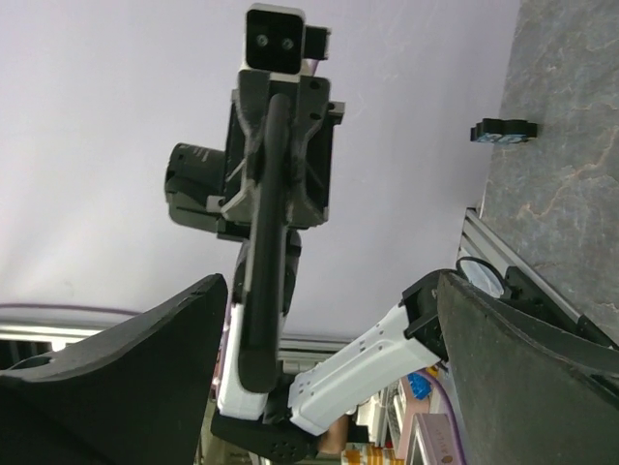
Q: whether the point at <225, 204> is farther from the viewer than the point at <435, 32>
Answer yes or no.
A: no
Q: Distance from the point at <223, 76> to the point at <586, 237>?
A: Close to 546mm.
Q: Could you estimate how far the point at <586, 237> is from the camera?
A: Looks like 383mm.
Q: How much more depth does the point at <223, 76> have than the point at <514, 403>?
A: Around 578mm, I think.
Q: Between the point at <525, 195> and the point at <225, 204>, what's the distance?
A: Close to 408mm.
Q: How far back from the lens is the point at <347, 76>?
A: About 648mm from the camera.
